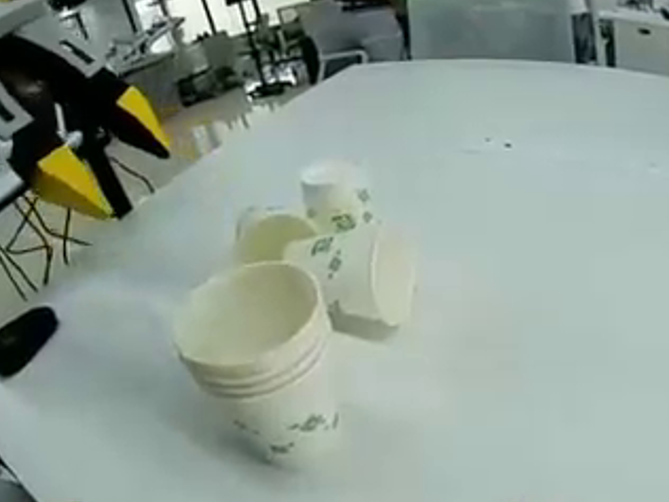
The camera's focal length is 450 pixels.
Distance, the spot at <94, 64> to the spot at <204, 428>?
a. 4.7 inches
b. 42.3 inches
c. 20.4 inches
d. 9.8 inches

d

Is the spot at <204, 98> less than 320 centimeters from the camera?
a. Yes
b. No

b

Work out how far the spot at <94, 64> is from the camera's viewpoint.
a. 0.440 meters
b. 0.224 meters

b

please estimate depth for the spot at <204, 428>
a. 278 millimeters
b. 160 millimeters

a

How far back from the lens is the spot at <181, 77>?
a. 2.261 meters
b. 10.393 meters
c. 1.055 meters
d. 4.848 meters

d

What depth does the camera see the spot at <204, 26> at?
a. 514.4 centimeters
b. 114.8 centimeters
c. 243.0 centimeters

a

